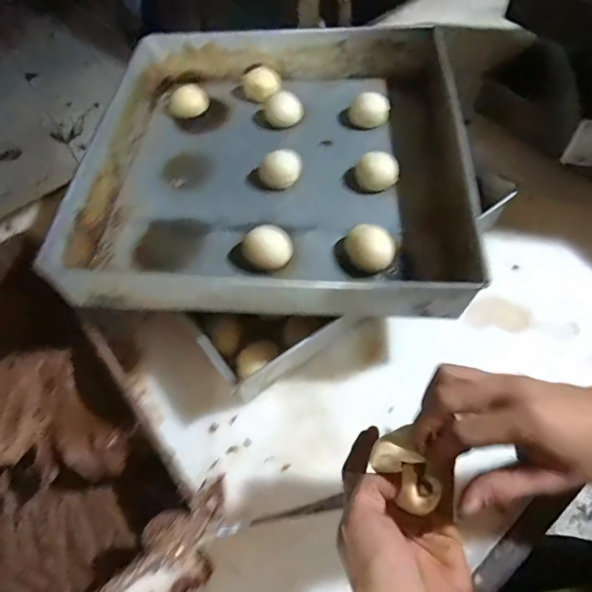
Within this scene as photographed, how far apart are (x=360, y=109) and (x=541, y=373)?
0.397 meters

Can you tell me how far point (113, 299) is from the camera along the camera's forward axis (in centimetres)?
41.7

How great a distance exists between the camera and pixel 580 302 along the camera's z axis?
0.499 metres

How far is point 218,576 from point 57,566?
0.150 m

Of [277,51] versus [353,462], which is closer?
[353,462]

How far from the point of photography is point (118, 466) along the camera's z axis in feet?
1.333

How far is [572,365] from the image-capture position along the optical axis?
0.471 meters

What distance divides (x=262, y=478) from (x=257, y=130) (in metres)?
0.442

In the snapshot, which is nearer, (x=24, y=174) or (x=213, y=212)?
(x=213, y=212)

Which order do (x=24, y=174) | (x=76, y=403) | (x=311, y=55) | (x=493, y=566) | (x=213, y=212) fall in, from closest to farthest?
(x=493, y=566), (x=76, y=403), (x=213, y=212), (x=311, y=55), (x=24, y=174)

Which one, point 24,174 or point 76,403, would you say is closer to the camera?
point 76,403

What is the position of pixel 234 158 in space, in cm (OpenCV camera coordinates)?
(-8.3, -18.5, 56.3)

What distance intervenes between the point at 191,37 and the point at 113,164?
0.757 ft

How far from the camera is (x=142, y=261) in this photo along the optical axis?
0.483 m

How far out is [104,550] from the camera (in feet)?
1.275

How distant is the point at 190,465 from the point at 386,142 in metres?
0.462

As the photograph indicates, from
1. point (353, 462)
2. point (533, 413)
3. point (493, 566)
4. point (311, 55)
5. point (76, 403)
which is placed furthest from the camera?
point (311, 55)

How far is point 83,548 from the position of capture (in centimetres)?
39.3

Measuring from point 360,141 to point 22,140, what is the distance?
85.51 inches

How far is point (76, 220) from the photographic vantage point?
17.43 inches

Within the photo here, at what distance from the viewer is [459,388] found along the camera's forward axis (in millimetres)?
271

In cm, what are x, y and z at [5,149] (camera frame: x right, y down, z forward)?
(-140.2, -70.7, 202.2)

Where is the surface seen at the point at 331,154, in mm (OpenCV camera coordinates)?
(47, -187, 553)
